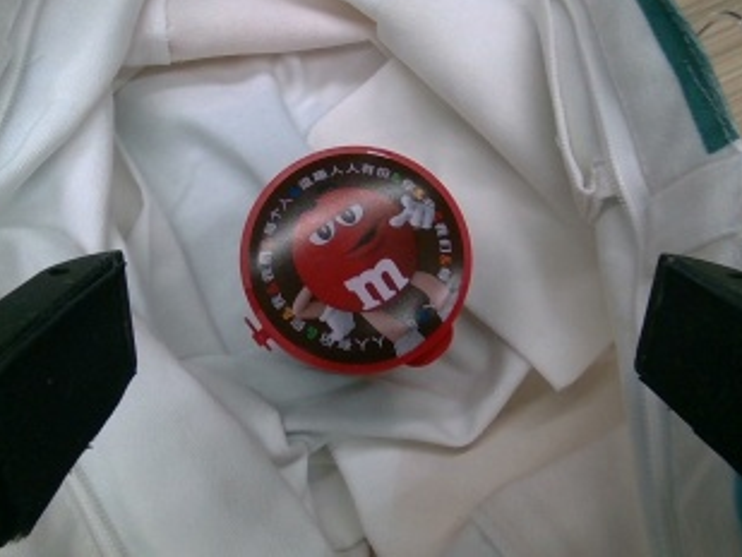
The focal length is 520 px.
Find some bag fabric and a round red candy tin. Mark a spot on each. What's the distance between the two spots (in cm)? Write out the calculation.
Bag fabric: pixel (106, 106), depth ≈ 19.4 cm
Round red candy tin: pixel (356, 255), depth ≈ 14.1 cm
Difference across the image ≈ 10.9 cm
Depth difference = 19.4 - 14.1 = 5.3 cm
Straight-line distance = √(difference across the image² + depth difference²) = √(10.9² + 5.3²) = 12.1 cm
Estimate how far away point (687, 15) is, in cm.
25.6
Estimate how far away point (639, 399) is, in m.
0.134
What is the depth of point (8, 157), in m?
0.170
